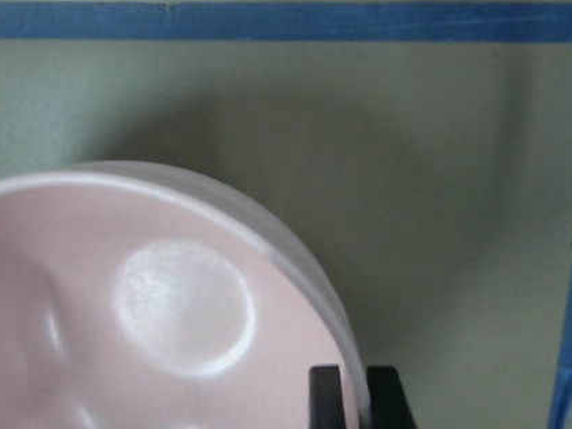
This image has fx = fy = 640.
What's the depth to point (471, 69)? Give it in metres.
about 0.163 metres

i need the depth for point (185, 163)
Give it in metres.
about 0.184 metres

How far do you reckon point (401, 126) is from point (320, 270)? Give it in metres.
about 0.045 metres

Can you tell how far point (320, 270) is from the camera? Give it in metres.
about 0.171 metres

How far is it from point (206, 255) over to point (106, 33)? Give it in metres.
about 0.067 metres

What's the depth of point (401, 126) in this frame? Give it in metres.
about 0.171 metres

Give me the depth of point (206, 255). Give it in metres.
about 0.183 metres

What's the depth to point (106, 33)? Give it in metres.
about 0.172 metres

